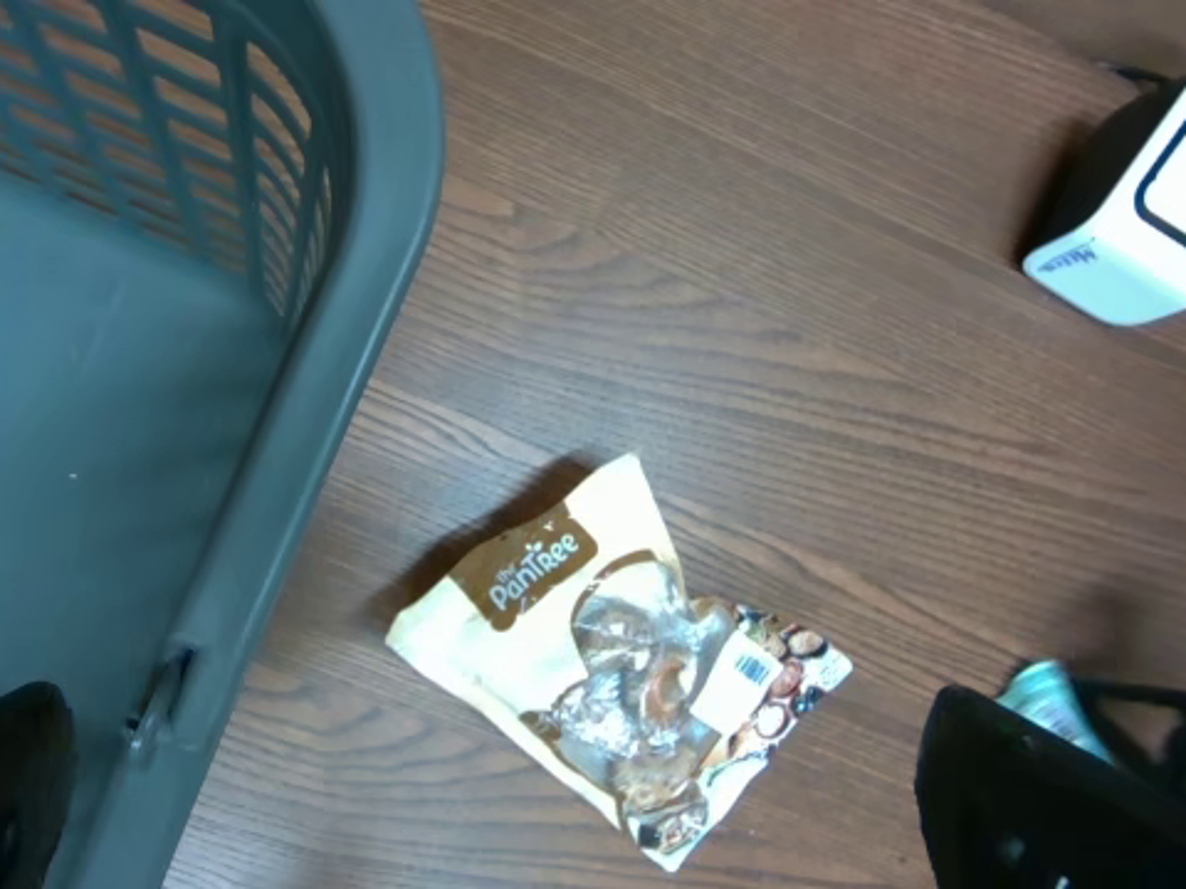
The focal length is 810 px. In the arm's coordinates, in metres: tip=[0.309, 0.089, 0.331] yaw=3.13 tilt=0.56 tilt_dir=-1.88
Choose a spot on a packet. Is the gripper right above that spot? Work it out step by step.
Packet: pixel (643, 682)
Going straight down, the gripper lands at: (366, 557)
Gap right in the picture ≈ 0.142 m
Gap up in the picture ≈ -0.063 m
Picture right, in the arm's axes = (cos(yaw), sin(yaw)) = (cos(3.13), sin(3.13)) = (-1.000, 0.012)
Picture up, in the arm's axes = (-sin(yaw), cos(yaw)) = (-0.012, -1.000)
Move = gap right * picture right + gap up * picture up = 0.142 * (-1.000, 0.012) + (-0.063) * (-0.012, -1.000) = (-0.141, 0.065) m
Goal = tip + move = (0.309, 0.089) + (-0.141, 0.065) = (0.168, 0.154) m
Distance to move = sqrt((-0.141)^2 + 0.065^2) = 0.155 m
Lined up (within 0.02 m)? 0.155 >= 0.02, so no
